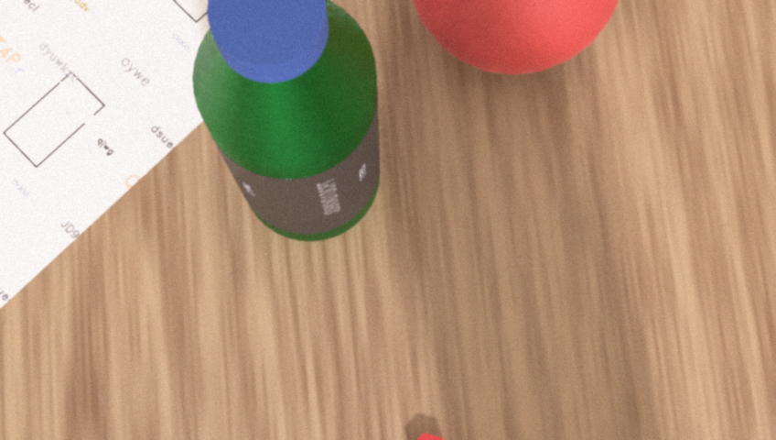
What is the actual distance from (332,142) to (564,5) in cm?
11.4

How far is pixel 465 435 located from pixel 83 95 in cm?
20.2

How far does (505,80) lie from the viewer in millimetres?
449

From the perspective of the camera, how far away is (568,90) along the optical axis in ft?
1.470

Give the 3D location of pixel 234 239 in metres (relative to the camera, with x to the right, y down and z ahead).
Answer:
(-0.060, 0.008, 0.435)

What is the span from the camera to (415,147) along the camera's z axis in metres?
0.443

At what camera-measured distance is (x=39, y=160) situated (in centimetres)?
44.2

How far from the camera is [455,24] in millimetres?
399

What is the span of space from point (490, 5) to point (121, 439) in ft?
0.687

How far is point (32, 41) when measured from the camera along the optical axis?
45.3 cm

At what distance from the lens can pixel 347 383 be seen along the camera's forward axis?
423 millimetres

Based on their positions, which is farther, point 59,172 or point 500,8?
point 59,172

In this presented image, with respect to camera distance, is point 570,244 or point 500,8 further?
point 570,244

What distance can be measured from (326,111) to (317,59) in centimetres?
2.3

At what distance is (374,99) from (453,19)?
3.08 inches

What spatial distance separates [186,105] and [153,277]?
0.230 ft

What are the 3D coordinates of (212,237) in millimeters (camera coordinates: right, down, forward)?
(-68, 7, 435)

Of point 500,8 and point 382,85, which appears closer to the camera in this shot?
point 500,8

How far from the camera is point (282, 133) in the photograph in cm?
31.3

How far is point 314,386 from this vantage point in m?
0.423

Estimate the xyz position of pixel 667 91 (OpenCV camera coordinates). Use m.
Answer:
(0.112, -0.052, 0.448)
